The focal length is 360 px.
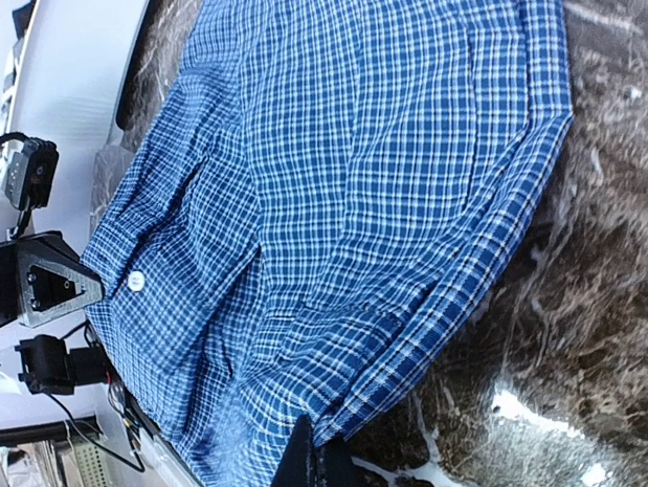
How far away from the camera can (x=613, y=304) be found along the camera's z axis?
96 millimetres

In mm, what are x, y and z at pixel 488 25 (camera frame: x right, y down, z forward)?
(67, -88, 117)

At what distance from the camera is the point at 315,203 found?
0.175 m

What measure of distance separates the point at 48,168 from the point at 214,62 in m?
0.154

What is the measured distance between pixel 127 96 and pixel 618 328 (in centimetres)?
57.9

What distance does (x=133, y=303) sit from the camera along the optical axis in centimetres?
22.5

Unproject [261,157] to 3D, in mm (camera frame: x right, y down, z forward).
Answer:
(-35, -48, 196)

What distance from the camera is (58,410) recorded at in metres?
0.559

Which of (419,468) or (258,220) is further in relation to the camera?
(258,220)

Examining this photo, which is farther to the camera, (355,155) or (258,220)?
(258,220)

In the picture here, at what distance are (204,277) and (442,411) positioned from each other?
15.7 cm

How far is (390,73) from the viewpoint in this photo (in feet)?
0.492

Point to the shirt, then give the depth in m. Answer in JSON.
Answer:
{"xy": [345, 173], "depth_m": 0.164}

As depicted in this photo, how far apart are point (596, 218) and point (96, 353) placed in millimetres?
609

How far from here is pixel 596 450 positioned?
9.3 cm

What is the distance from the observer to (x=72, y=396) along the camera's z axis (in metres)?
0.582

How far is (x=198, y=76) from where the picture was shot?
0.799 feet

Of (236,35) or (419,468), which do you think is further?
(236,35)
